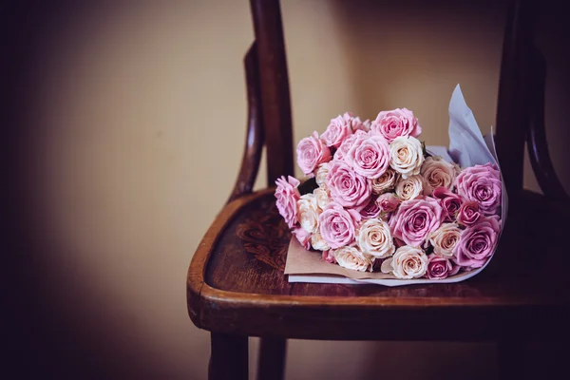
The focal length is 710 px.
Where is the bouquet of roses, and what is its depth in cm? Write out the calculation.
Pixel: (391, 199)
Endpoints: (279, 179), (500, 230)
Apparent size = sqrt((500 - 279)^2 + (230 - 179)^2) = 227 px
True size ≈ 24.1 cm
Distance = focal length * true size / apparent size = 710 * 24.1 / 227 = 75.4 cm
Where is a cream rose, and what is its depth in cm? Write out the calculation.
Pixel: (407, 263)
Endpoints: (381, 266), (427, 259)
Apparent size = sqrt((427 - 381)^2 + (266 - 259)^2) = 47 px
True size ≈ 4.9 cm
Distance = focal length * true size / apparent size = 710 * 4.9 / 47 = 74.0 cm
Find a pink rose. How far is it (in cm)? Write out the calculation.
Pixel: (416, 220)
Endpoints: (393, 235), (439, 204)
Apparent size = sqrt((439 - 393)^2 + (235 - 204)^2) = 55 px
True size ≈ 5.8 cm
Distance = focal length * true size / apparent size = 710 * 5.8 / 55 = 74.9 cm
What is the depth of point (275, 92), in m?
1.053
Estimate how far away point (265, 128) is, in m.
1.077
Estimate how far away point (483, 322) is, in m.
0.699
